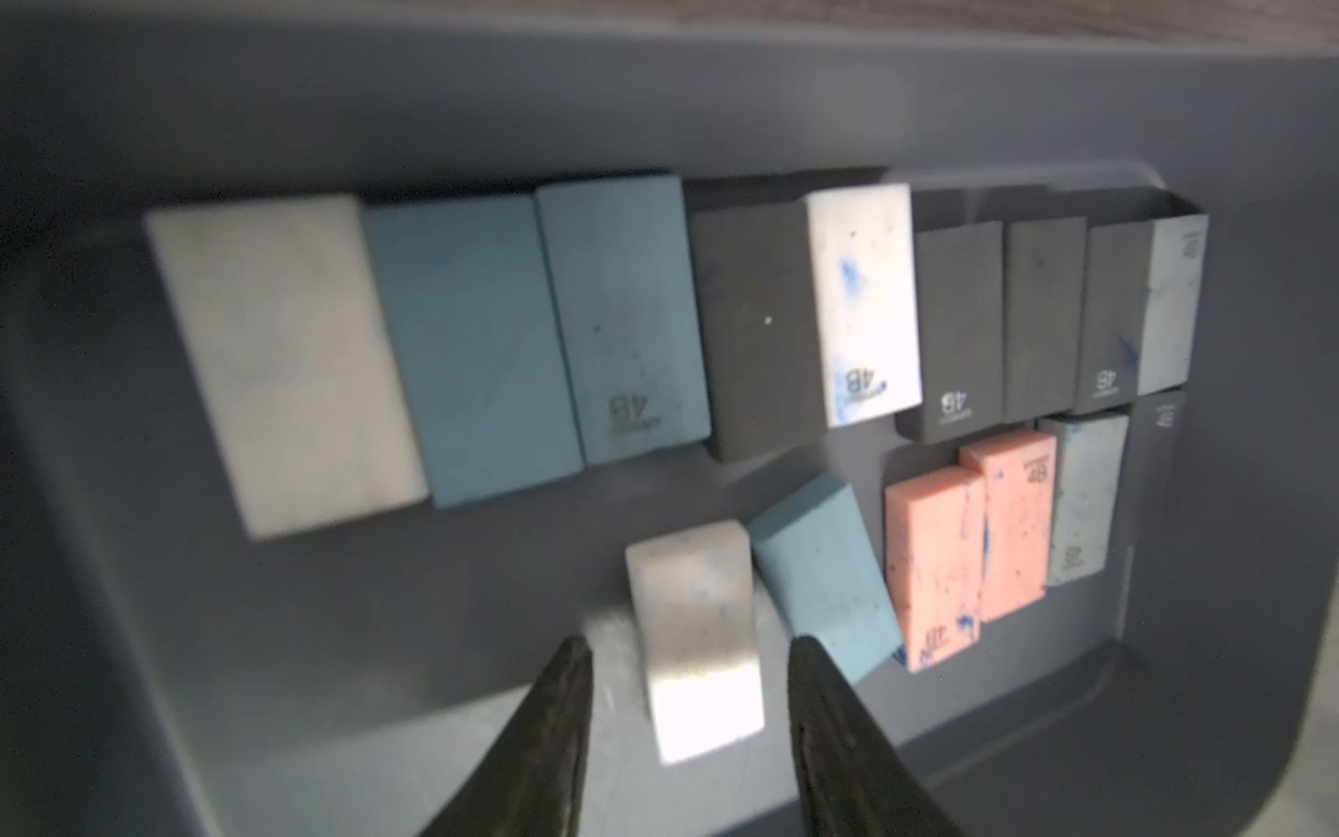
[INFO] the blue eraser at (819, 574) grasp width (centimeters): 2.6
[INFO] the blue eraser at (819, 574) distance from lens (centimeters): 10.1
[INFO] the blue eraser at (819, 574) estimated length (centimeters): 4.5
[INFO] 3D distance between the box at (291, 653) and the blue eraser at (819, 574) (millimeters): 102
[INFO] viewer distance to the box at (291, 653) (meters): 0.084
